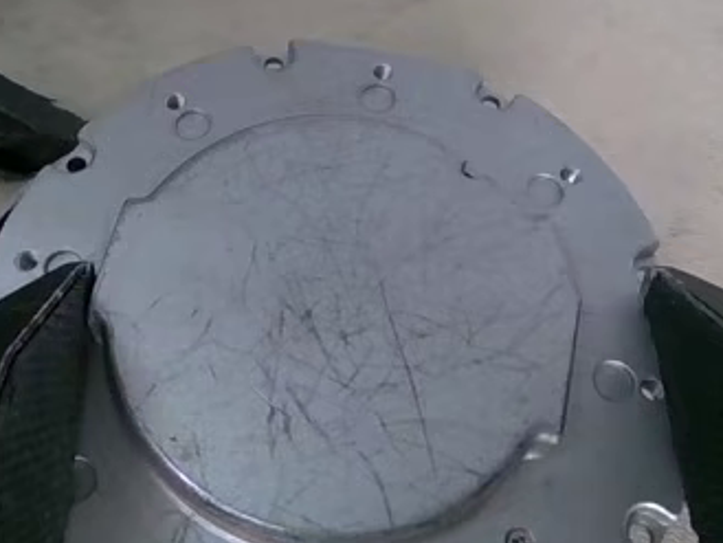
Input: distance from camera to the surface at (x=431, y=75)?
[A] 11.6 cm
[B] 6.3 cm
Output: [A]
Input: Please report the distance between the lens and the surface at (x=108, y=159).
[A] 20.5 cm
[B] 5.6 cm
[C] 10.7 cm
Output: [C]
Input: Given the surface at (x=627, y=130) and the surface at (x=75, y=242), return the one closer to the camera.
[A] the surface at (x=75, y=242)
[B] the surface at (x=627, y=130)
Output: [A]
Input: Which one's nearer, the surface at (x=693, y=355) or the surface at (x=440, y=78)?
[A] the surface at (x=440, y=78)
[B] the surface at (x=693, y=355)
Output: [B]
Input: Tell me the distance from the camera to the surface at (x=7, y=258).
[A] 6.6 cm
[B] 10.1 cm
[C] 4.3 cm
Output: [B]
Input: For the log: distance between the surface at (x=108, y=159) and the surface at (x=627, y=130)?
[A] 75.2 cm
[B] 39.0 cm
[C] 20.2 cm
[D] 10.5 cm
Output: [D]
